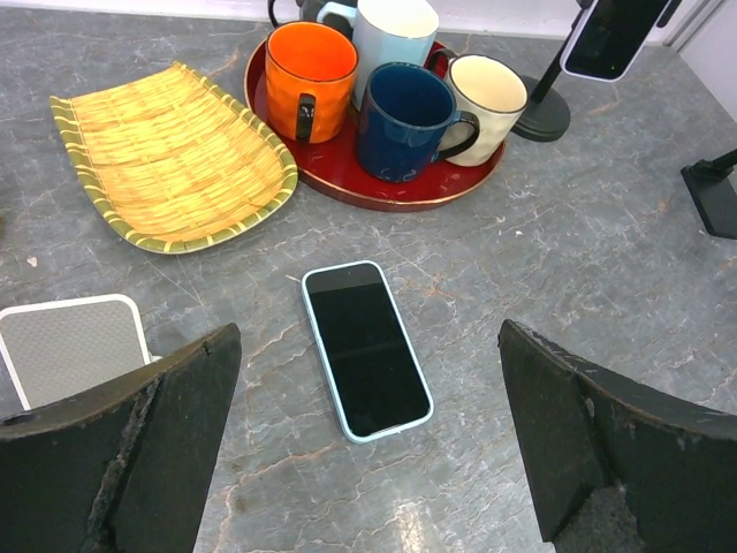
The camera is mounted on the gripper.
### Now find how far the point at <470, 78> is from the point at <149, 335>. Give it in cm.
38.5cm

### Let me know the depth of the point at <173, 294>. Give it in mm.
370mm

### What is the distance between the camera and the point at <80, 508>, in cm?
7.0cm

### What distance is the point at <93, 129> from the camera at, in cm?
40.1cm

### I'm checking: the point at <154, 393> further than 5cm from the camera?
yes

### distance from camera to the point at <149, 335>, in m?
0.350m

